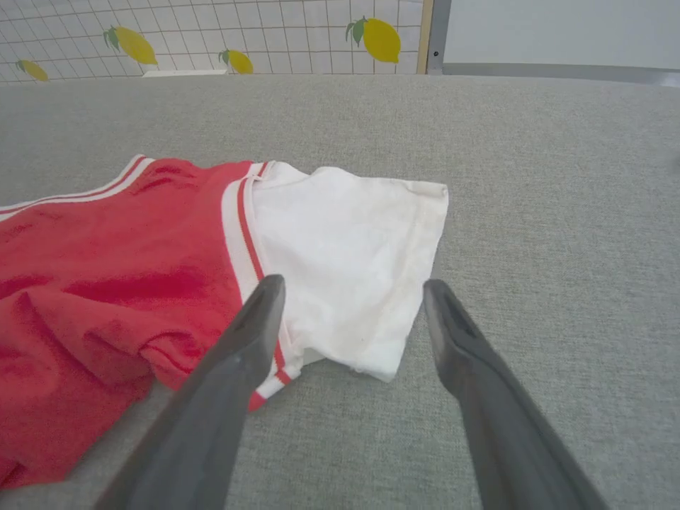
Question: The spot at pixel x=307, y=207 nearer to the lens than the spot at pixel x=606, y=348? Write 1 for yes and 0 for no.
Answer: 0

Question: At what distance from the camera does the spot at pixel x=211, y=442 appear?
Answer: Around 6 centimetres.

Question: Give me the range from the camera to the spot at pixel x=102, y=404.
Answer: 14 centimetres.

